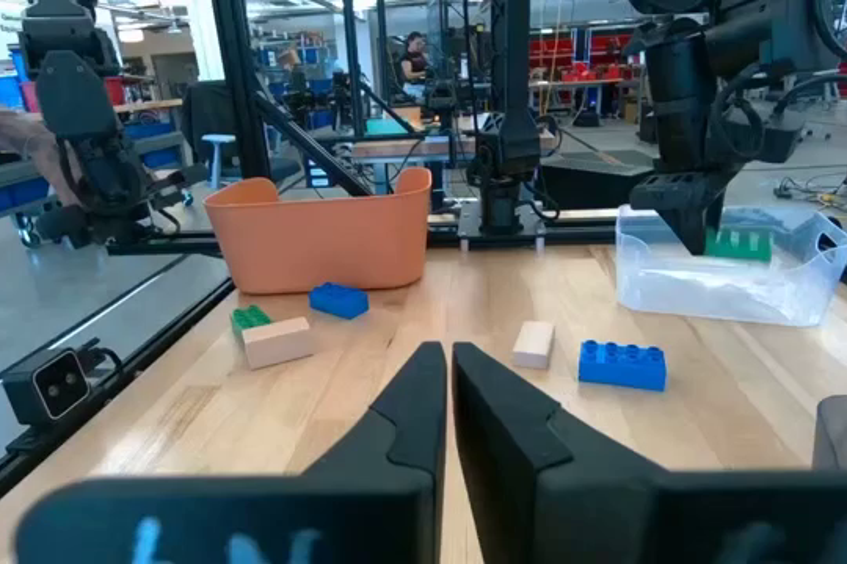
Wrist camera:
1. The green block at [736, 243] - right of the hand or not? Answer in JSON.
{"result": true}
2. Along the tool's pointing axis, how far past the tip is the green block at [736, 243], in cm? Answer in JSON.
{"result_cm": 33.5}
